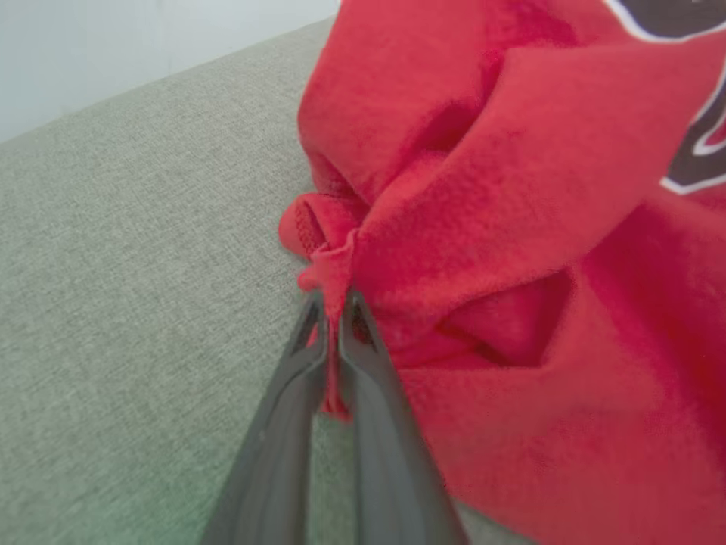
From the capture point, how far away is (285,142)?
0.593 ft

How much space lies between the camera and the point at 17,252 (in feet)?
0.423

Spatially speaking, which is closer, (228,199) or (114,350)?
(114,350)

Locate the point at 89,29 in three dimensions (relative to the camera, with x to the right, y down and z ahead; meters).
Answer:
(-0.240, -0.216, 0.300)

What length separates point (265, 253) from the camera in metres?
0.137

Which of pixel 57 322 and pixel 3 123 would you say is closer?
pixel 57 322

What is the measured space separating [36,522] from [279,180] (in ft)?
0.464

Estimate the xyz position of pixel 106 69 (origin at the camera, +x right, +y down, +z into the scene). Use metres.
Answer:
(-0.243, -0.194, 0.326)

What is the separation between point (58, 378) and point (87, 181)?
9.9 cm

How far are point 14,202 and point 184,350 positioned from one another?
11.9cm

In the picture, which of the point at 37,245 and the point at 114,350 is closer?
the point at 114,350

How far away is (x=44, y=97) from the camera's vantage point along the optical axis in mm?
304

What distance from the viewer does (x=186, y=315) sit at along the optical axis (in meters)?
0.118

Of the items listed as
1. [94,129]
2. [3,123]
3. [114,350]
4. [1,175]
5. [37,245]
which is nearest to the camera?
[114,350]

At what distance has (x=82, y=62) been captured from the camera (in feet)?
1.015

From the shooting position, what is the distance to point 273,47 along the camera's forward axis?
0.261 meters

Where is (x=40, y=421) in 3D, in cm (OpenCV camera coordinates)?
(-9.3, 4.3, 9.3)

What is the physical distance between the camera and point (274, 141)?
18.0 centimetres

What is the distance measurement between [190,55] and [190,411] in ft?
1.323

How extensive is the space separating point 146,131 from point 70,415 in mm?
150

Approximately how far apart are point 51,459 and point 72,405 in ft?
0.050

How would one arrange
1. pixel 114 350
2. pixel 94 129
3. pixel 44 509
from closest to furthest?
pixel 44 509
pixel 114 350
pixel 94 129

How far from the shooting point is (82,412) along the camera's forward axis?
3.78 inches
